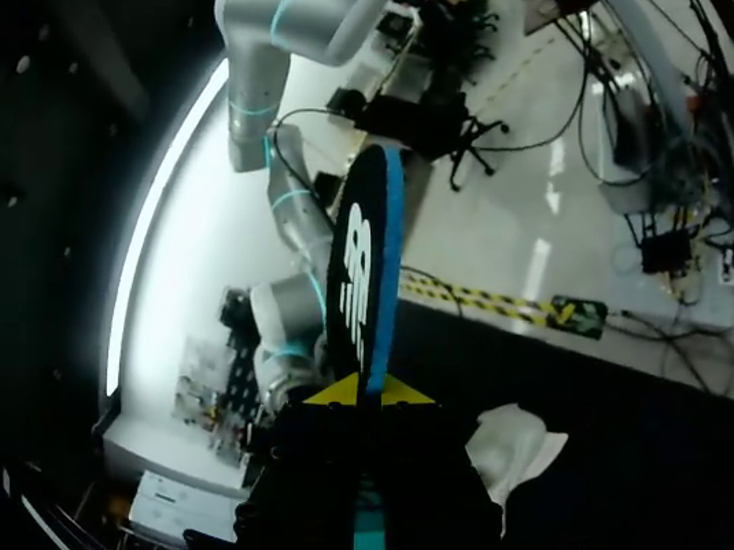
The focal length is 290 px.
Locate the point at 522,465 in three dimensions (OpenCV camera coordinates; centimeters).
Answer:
(16.9, 21.3, 23.6)

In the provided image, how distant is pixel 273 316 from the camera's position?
1.278 ft

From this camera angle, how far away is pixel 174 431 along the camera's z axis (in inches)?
106.68

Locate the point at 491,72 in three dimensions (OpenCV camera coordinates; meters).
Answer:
(1.218, -1.973, 2.126)

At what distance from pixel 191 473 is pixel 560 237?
481.3cm

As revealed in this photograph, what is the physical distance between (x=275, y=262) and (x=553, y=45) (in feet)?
10.99

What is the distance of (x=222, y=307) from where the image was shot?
2.57m

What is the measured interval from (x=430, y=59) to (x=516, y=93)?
170.9 cm

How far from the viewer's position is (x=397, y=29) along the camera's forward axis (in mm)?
2883

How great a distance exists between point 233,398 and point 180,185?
231.7 centimetres

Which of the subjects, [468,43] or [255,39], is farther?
[468,43]

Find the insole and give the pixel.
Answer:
[364,264]

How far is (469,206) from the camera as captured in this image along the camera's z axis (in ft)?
6.32

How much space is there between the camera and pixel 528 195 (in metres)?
1.42

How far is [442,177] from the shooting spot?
2.43m

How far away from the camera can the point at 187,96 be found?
84.71 inches

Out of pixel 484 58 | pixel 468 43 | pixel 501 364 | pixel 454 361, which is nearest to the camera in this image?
pixel 501 364

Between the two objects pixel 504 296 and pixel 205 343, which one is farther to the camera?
pixel 205 343
